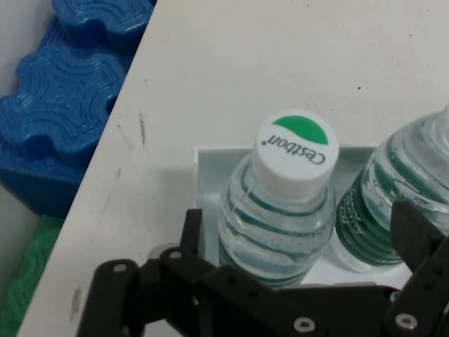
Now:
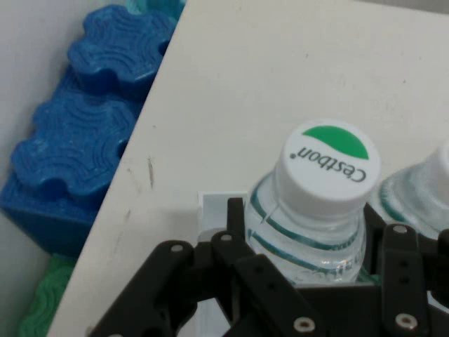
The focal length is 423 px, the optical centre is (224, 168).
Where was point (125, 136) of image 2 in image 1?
[114, 91]
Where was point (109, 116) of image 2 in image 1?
[97, 70]
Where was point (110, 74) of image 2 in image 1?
[98, 25]
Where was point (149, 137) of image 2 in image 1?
[140, 93]
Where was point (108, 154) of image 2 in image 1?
[96, 109]
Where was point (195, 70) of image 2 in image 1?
[189, 21]
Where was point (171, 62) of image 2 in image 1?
[163, 12]
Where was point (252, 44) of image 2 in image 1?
out of view
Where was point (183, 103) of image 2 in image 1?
[176, 56]
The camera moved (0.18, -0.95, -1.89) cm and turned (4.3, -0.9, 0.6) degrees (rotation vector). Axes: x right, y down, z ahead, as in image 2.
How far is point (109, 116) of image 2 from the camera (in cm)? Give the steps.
Match in image 1: (97, 70)
Lens distortion: small
Without the rotation = (97, 70) rotated by (-4.3, 0.9, -0.6) degrees = (105, 105)
Parallax in y = 105 − 116 = -11 px
Pixels from centre = 105 − 168 = -63 px
Depth = (focal length × move down − pixels from centre × move ahead) / parallax = (423 × (-0.95) − (-63) × (-1.89)) / (-11) = (-401.85 − 119.07) / (-11) = -520.92 / (-11) = 47.4 cm
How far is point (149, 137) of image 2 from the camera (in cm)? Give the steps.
Match in image 1: (140, 93)
Lens distortion: small
Without the rotation = (140, 93) rotated by (-4.3, 0.9, -0.6) degrees = (147, 126)
Parallax in y = 126 − 137 = -11 px
Pixels from centre = 126 − 168 = -42 px
Depth = (focal length × move down − pixels from centre × move ahead) / parallax = (423 × (-0.95) − (-42) × (-1.89)) / (-11) = (-401.85 − 79.38) / (-11) = -481.23 / (-11) = 43.7 cm
